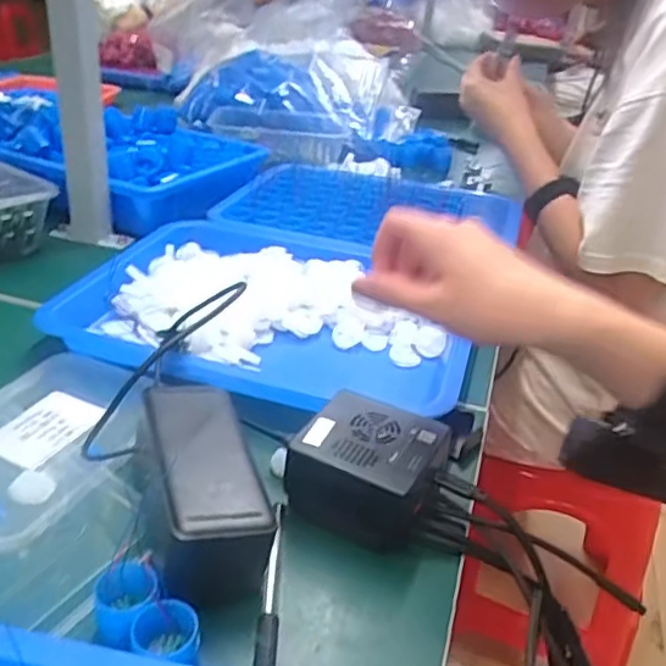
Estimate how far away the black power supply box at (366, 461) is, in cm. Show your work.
Edges: (289, 441), (430, 503)
Real size: about 9.3 cm
Size in pixels = sqrt((430 - 289)^2 + (503 - 441)^2) = 154 px
Focal length: about 690 px
Distance from the camera = focal length * real size / size in pixels = 690 * 9.3 / 154 = 41.7 cm
